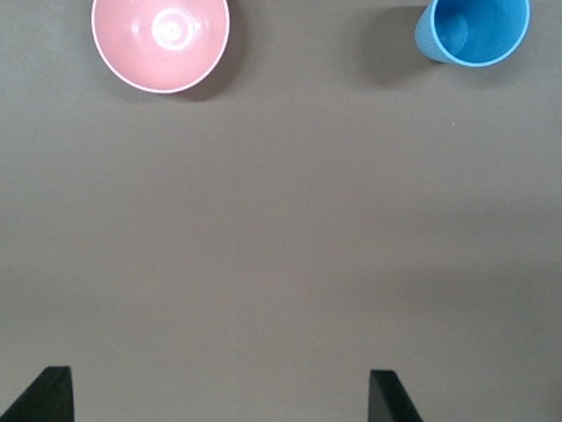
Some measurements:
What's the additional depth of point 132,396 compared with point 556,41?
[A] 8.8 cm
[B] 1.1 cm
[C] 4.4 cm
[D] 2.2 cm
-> A
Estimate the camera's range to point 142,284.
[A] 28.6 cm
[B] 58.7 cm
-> B
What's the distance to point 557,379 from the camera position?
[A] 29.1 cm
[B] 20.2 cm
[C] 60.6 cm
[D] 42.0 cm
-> C
